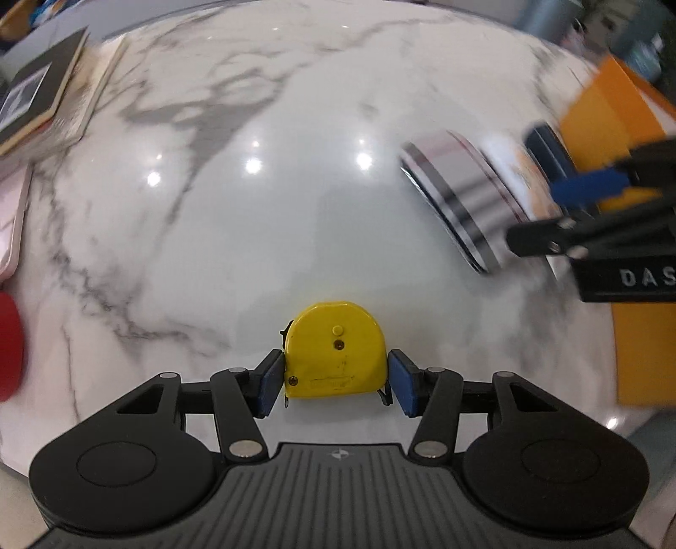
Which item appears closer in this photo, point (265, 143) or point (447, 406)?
point (447, 406)

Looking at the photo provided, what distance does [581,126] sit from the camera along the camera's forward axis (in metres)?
0.22

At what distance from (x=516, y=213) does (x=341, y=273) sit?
0.13 meters

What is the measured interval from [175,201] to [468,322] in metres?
0.22

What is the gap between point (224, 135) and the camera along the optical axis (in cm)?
21.7

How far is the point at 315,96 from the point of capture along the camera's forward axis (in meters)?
0.24

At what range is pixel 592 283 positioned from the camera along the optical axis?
0.270ft

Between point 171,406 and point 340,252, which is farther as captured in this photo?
point 340,252

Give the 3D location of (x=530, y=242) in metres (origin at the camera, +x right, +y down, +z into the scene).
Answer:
(0.089, -0.018, 0.127)

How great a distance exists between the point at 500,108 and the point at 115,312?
379 mm

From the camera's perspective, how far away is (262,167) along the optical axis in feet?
0.69

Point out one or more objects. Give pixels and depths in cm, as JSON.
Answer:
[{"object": "marble table", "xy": [262, 220], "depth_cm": 19.8}, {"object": "yellow tape measure", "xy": [334, 351], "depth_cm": 14.4}]

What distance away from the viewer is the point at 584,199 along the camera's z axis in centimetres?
14.5

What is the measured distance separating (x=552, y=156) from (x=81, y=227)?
388mm

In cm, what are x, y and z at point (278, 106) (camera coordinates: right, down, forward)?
(-5.1, -14.6, 23.0)

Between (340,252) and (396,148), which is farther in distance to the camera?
(396,148)

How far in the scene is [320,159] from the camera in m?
0.21

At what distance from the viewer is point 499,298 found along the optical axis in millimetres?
194
